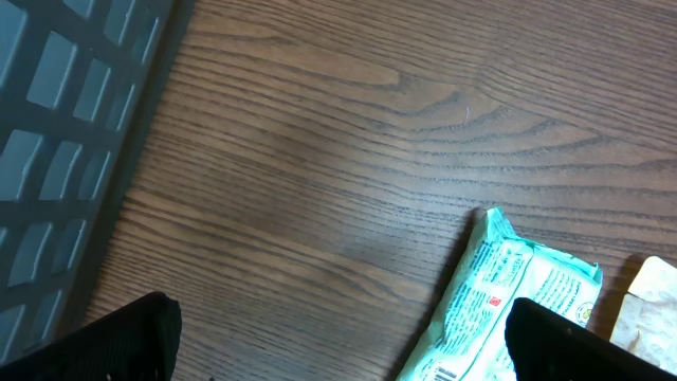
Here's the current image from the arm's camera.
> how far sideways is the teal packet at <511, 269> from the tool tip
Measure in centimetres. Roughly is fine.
9 cm to the right
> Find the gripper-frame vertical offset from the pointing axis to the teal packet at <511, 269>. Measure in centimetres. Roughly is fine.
4 cm down
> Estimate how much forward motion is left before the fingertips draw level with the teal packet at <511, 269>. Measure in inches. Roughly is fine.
3 in
